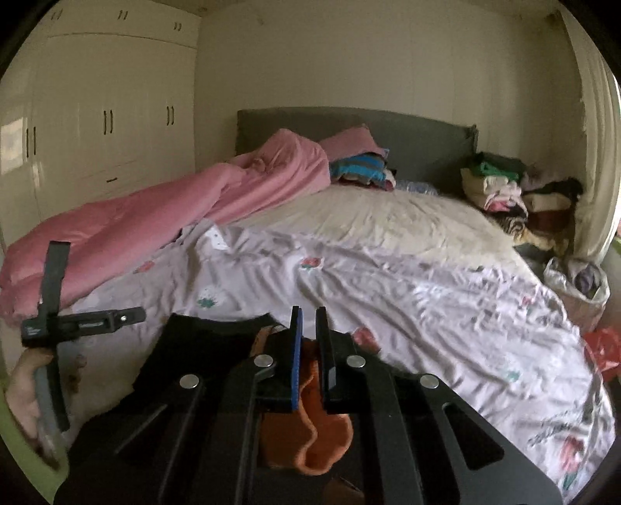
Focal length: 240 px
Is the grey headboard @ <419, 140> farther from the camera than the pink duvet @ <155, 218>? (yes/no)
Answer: Yes.
